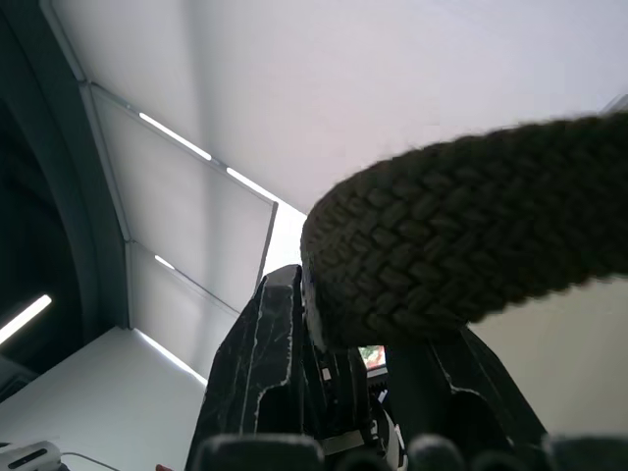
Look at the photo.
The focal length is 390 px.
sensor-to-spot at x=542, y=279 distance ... 6.3cm
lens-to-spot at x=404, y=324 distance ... 6.5cm
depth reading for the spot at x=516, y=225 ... 6.2cm
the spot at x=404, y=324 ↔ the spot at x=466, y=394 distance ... 1.4cm
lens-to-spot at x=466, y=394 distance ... 6.0cm
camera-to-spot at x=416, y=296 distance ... 6.4cm
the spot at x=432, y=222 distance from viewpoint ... 6.2cm
